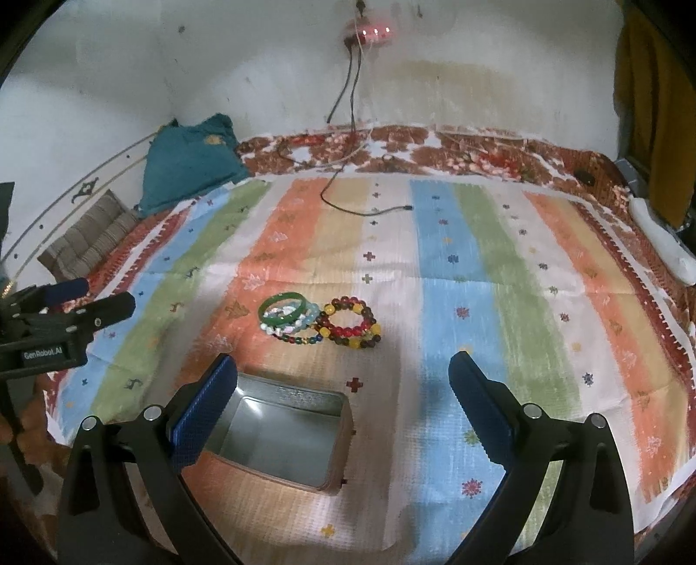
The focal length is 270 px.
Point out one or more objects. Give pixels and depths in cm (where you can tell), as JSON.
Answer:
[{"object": "open metal tin", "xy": [283, 435], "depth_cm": 24.9}, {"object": "striped cloth", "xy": [479, 261], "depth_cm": 41.4}, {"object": "bracelets", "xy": [320, 322]}]

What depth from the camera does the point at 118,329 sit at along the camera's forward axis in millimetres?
364

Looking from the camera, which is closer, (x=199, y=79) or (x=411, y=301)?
(x=411, y=301)

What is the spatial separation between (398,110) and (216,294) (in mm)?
890

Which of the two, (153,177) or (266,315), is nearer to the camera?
(266,315)

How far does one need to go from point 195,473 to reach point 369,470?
0.192m

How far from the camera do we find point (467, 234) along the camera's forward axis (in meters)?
0.473

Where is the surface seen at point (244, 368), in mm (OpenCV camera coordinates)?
(-130, 107, 312)

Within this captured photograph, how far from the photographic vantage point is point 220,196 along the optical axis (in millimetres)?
682

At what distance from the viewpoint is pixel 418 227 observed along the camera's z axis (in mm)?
498

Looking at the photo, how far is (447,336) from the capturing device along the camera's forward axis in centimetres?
32.3

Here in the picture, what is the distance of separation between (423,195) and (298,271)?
0.360 meters

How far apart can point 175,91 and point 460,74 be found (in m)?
1.250

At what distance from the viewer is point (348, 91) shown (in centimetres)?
81.4

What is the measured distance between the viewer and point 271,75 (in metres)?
0.790

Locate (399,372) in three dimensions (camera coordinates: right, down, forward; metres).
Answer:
(0.060, 0.102, 0.294)

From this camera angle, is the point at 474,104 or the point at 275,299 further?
the point at 474,104

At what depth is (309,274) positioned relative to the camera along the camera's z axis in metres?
0.430
